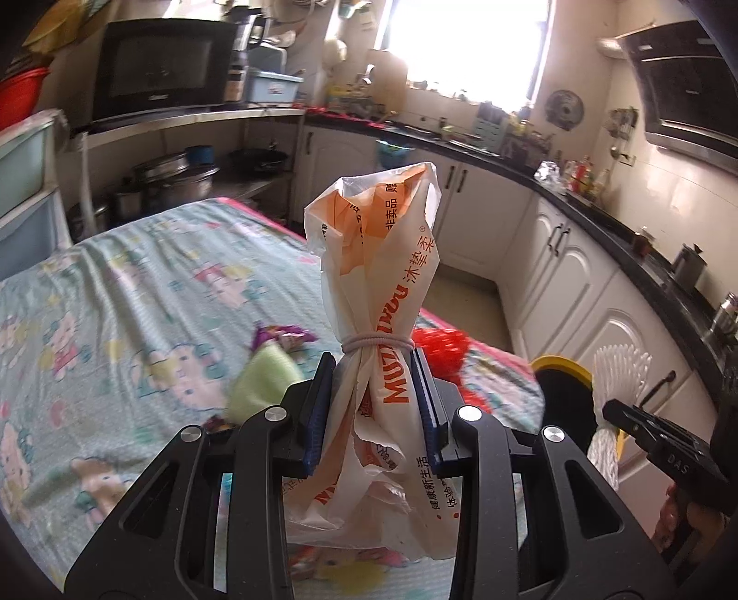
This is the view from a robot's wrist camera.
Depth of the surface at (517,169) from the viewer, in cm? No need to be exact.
137 centimetres or so.
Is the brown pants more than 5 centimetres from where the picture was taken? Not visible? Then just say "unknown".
unknown
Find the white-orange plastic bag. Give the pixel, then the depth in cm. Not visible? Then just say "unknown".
(383,259), 11 centimetres
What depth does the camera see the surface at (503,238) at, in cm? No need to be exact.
Around 140 centimetres.
